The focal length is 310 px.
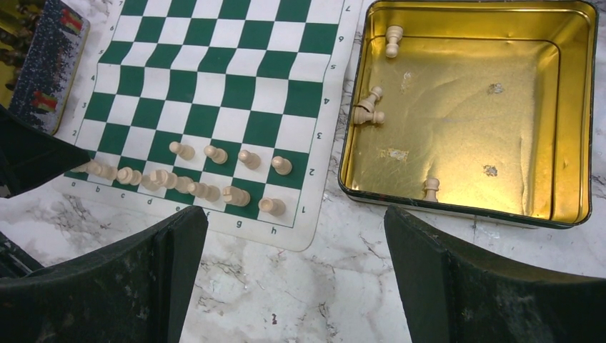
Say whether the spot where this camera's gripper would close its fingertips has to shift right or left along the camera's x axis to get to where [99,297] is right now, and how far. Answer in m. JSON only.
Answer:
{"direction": "left", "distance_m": 0.044}

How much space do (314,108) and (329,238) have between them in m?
0.130

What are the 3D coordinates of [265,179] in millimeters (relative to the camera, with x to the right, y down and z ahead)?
(-39, 6, 313)

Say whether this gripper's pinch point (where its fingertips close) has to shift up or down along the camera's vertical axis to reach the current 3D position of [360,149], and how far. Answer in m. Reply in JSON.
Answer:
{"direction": "up", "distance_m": 0.041}

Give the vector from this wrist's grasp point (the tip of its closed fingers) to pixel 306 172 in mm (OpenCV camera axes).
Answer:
(7, -19, 155)

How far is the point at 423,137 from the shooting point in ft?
0.932

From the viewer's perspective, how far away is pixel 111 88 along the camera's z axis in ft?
1.259

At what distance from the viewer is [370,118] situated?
28.7cm

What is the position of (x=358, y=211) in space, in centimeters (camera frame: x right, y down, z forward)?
(5.0, 3.6, 28.7)

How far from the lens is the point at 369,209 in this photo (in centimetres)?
28.5

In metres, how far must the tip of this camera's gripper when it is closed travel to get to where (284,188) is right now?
0.158

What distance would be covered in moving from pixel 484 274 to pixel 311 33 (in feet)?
1.053

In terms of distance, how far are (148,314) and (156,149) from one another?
0.947 ft

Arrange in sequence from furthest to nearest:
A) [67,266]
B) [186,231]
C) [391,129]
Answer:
[391,129]
[186,231]
[67,266]

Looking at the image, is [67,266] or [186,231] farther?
[186,231]

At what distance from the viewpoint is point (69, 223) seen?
0.359 meters

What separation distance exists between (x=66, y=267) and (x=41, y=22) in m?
0.426

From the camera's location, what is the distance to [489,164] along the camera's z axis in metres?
0.266

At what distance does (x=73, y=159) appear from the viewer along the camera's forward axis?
31.3 centimetres

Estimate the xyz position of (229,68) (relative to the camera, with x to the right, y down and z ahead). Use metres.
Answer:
(-0.083, -0.116, 0.341)

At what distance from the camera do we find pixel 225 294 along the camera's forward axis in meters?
0.300

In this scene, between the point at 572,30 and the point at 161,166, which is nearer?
the point at 572,30

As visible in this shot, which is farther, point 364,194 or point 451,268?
point 364,194

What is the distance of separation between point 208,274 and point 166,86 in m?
0.220

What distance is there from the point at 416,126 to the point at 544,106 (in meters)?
0.107

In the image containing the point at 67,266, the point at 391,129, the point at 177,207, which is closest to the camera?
the point at 67,266

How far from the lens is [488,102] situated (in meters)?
0.277
